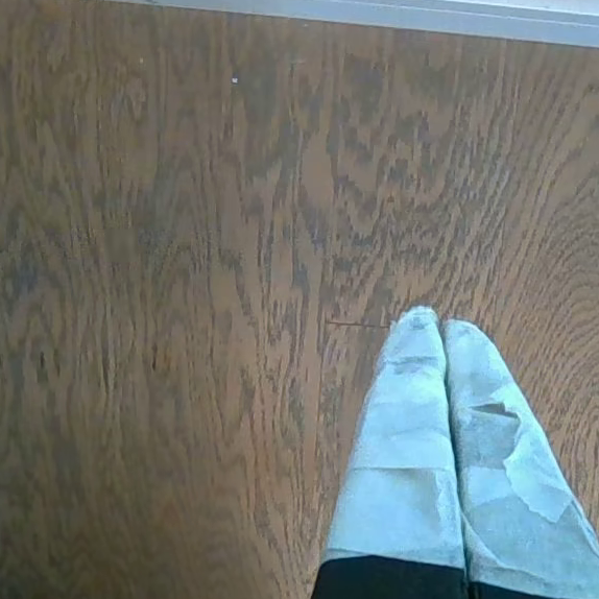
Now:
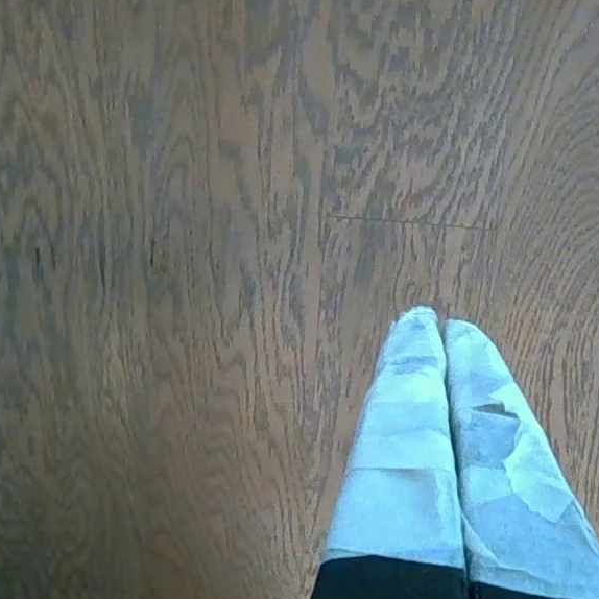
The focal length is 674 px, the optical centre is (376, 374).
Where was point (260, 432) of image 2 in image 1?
[260, 529]
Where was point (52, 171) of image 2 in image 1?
[56, 278]
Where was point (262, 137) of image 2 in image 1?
[262, 246]
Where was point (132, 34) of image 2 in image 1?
[134, 147]
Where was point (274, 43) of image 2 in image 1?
[275, 156]
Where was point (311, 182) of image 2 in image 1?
[310, 290]
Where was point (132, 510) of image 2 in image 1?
out of view
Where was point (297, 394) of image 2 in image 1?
[297, 493]
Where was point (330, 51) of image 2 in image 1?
[329, 164]
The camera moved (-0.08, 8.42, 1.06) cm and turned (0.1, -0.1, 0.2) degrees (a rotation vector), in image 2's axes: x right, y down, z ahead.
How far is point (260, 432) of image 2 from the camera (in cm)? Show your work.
In image 1: (260, 529)
Lens distortion: small
Corrected for the turn = (260, 529) rotated by (-0.1, 0.1, -0.2) degrees = (262, 531)
Disparity in y = 531 - 432 = 99 px
Pixels from centre = 531 - 374 = 157 px
Depth = (focal length * move down - pixels from centre * move ahead) / disparity = (674 * 8.42 - 157 * 1.06) / 99 = (5675.08 - 166.42) / 99 = 5508.66 / 99 = 55.6 cm
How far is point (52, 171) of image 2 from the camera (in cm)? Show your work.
In image 1: (56, 278)
Lens distortion: small
Corrected for the turn = (56, 278) rotated by (-0.1, 0.1, -0.2) degrees = (57, 280)
Disparity in y = 280 - 171 = 109 px
Pixels from centre = 280 - 374 = -94 px
Depth = (focal length * move down - pixels from centre * move ahead) / disparity = (674 * 8.42 - (-94) * 1.06) / 109 = (5675.08 - (-99.64)) / 109 = 5774.72 / 109 = 53.0 cm
